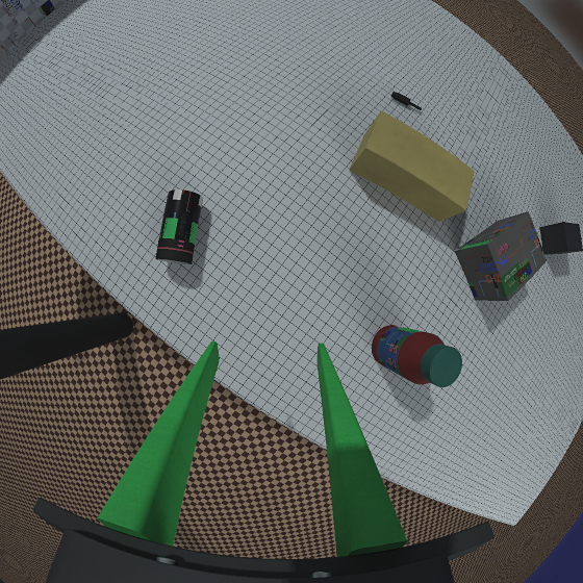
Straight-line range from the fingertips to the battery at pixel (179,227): 0.143 m.
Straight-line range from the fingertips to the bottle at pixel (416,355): 0.122 m.
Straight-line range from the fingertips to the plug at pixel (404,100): 0.326 m.
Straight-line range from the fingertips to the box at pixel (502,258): 0.247 m.
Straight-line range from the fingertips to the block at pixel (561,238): 0.420 m.
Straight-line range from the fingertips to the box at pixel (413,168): 0.205 m.
